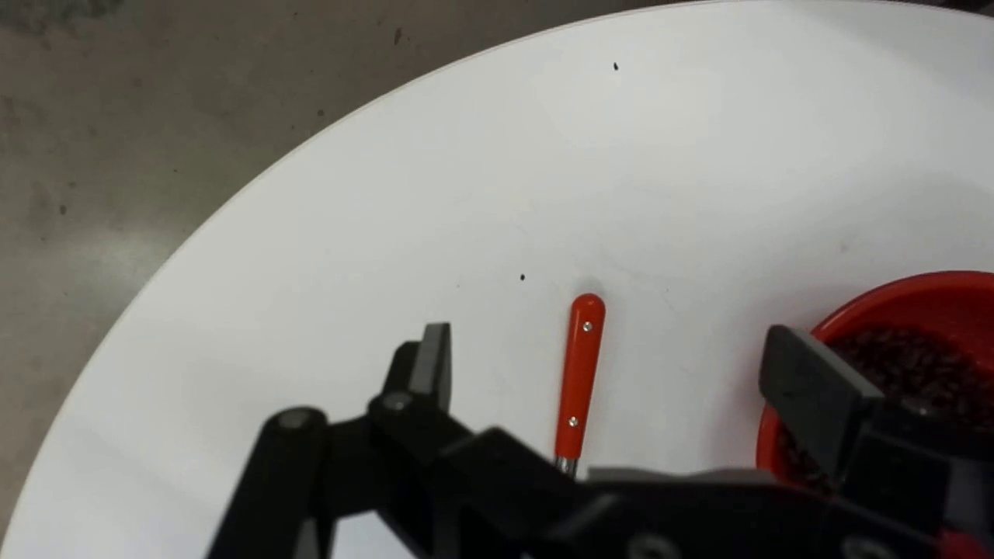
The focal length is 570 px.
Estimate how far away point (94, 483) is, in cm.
32.8
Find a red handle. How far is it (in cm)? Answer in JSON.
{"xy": [585, 331], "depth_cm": 30.2}
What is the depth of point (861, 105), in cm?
29.6
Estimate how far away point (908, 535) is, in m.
0.076
